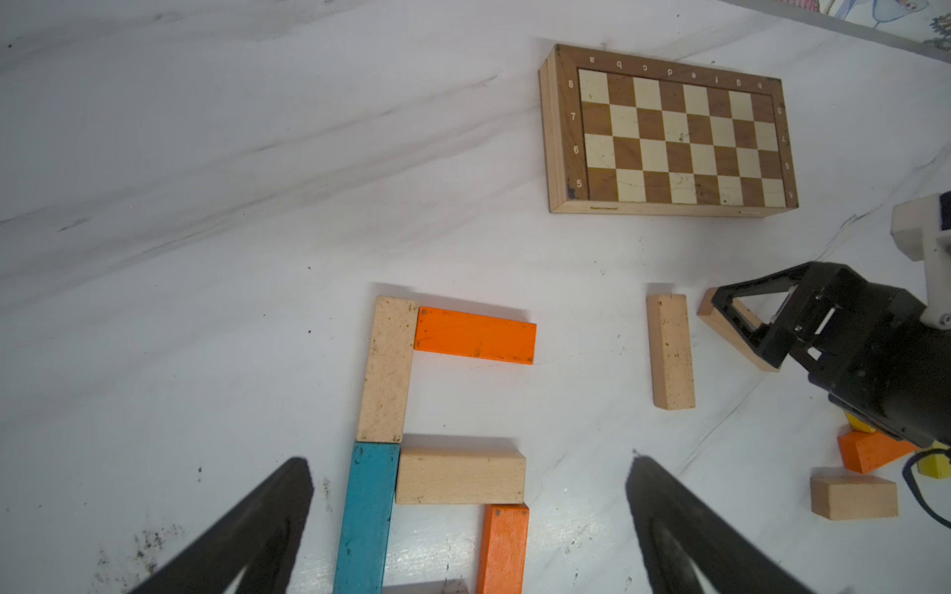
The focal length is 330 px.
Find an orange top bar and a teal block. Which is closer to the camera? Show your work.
Orange top bar: pixel (450, 332), depth ≈ 23.6 cm
Teal block: pixel (368, 508), depth ≈ 21.0 cm
Comparison: 21.0 < 23.6
Closer to the camera: teal block
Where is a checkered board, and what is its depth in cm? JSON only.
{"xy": [661, 143], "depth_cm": 27.9}
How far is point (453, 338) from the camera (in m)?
0.24
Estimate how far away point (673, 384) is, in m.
0.27
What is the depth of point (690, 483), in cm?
28.4
